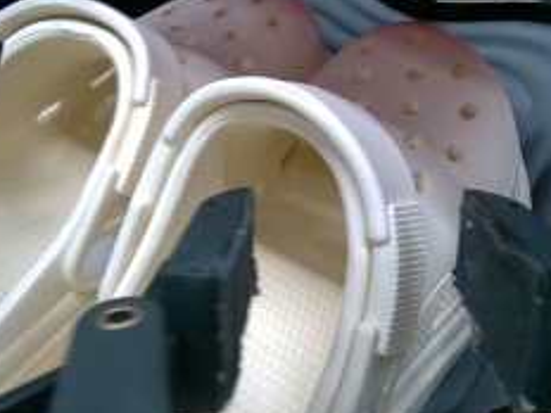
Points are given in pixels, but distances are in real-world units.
Distance between pixel (146,138) and pixel (62,207) please
About 7.0 centimeters
How far is pixel (233,169) from where the picture was taken?
About 17.8 centimeters
Say which is more distant from the camera: pixel (146,138) or pixel (62,207).
Pixel (62,207)
